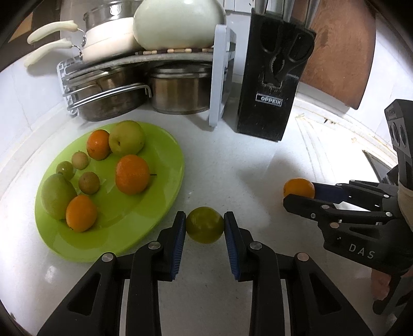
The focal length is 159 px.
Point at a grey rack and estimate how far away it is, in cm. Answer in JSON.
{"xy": [219, 78], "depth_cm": 18.0}
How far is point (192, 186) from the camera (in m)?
0.180
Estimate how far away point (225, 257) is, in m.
0.127
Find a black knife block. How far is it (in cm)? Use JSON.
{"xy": [271, 85], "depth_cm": 19.5}
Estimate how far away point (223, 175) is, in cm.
19.4
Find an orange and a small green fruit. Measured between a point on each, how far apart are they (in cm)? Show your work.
Orange: at (297, 187), depth ≈ 14.1 cm
Small green fruit: at (204, 227), depth ≈ 10.7 cm
Difference in the image plane ≈ 9.7 cm
Depth difference = 14.1 - 10.7 = 3.4 cm
Straight-line distance = sqrt(difference in the image plane^2 + depth difference^2) = sqrt(9.7^2 + 3.4^2) = 10.3 cm
